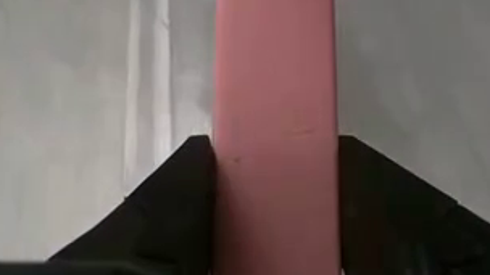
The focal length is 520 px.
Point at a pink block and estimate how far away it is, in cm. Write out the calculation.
Pixel: (276, 132)
Opposite edges: (213, 124), (336, 124)
Size in the image = 336 - 213 = 123 px
True size ≈ 2.2 cm
Depth = focal length × true size / size in the image = 520 × 2.2 / 123 = 9.3 cm
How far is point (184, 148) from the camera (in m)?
0.099
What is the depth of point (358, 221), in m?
0.082
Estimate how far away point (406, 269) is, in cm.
6.6
